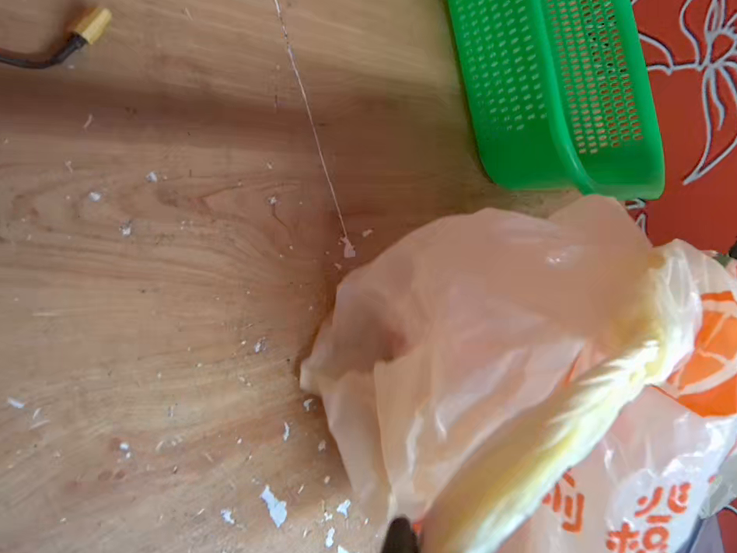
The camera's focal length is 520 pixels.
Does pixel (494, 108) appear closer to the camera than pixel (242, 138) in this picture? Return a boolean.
false
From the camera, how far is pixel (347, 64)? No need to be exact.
Pixel (347, 64) sits about 36cm away.
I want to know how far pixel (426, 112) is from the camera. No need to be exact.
41cm from the camera.
